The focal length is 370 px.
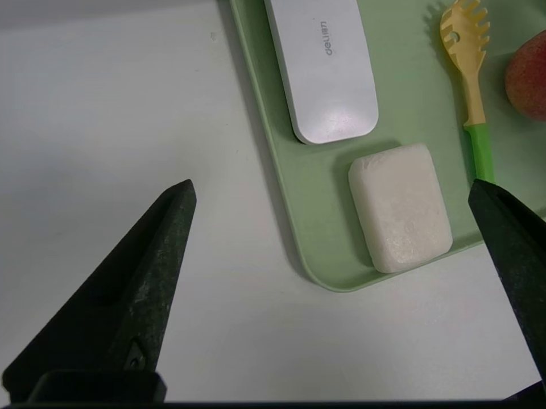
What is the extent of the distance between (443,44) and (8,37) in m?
0.313

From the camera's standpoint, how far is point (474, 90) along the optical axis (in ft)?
0.934

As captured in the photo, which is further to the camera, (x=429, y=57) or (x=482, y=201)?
(x=429, y=57)

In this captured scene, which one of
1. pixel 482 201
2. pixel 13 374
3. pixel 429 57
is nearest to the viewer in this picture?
pixel 13 374

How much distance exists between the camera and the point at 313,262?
26.9cm

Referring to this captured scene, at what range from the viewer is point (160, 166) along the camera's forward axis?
0.253m

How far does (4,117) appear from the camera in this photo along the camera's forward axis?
23.8cm

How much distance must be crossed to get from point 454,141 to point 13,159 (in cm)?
31.7

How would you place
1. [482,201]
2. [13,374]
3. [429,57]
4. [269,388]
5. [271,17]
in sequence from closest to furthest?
[13,374]
[482,201]
[271,17]
[269,388]
[429,57]

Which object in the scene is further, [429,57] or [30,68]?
[429,57]

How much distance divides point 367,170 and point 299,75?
0.257 feet

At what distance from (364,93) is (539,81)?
0.141 meters

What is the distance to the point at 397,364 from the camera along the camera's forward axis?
11.16 inches

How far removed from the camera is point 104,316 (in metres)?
0.074

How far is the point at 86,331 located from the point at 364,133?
0.218m

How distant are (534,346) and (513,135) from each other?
28.3 cm

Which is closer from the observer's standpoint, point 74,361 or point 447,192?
point 74,361

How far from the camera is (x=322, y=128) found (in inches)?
9.62

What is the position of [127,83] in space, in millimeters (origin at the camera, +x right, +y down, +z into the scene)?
(-97, -81, 250)

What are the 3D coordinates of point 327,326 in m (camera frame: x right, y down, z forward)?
(0.041, 0.092, 0.273)

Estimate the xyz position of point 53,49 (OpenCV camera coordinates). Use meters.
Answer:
(-0.140, -0.099, 0.243)

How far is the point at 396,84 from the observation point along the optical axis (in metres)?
0.285

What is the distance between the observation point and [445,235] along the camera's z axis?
25.9 centimetres
